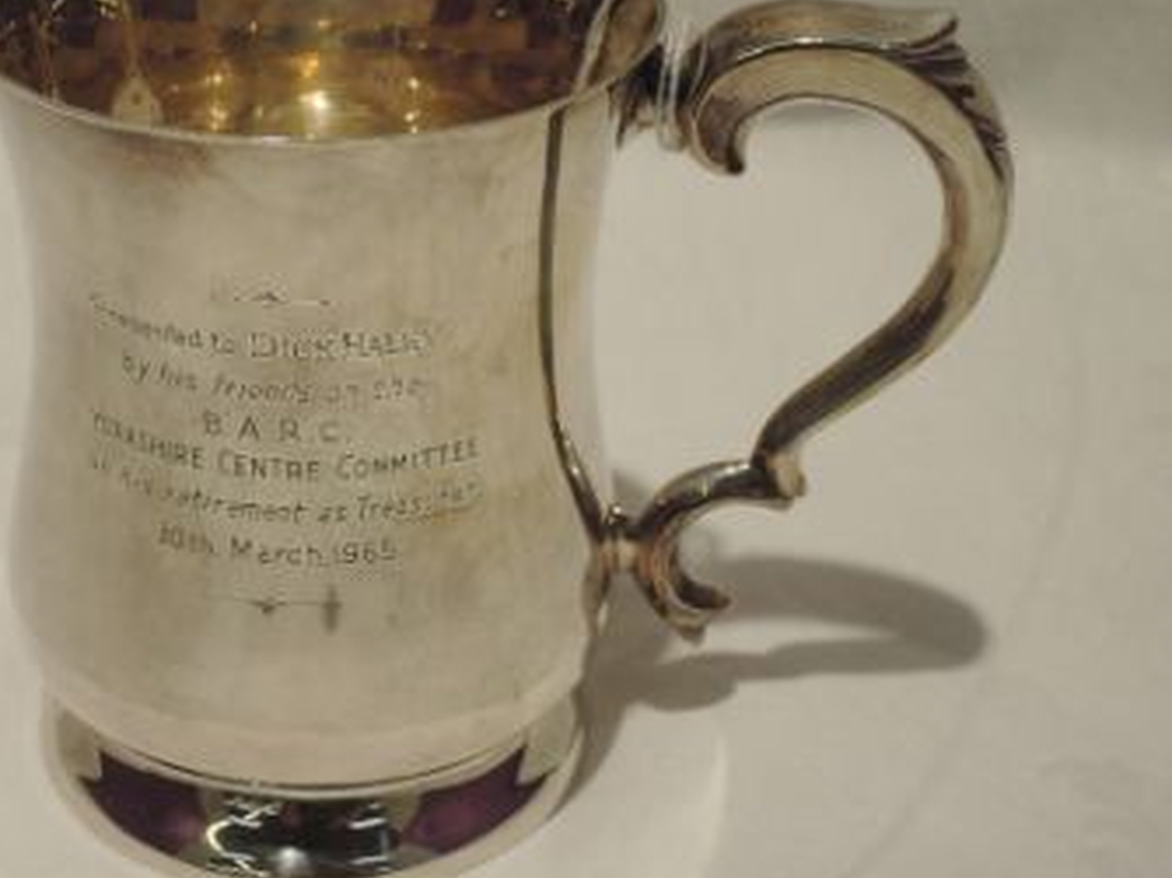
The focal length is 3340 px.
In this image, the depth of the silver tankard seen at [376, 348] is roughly 43.4 centimeters.
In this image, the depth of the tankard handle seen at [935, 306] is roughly 45.7 centimeters.
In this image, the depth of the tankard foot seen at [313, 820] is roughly 48.2 centimeters.
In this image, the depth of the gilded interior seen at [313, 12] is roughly 51.6 centimeters.
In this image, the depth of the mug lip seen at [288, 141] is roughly 41.1 centimeters.
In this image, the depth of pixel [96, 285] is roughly 43.9 centimeters.
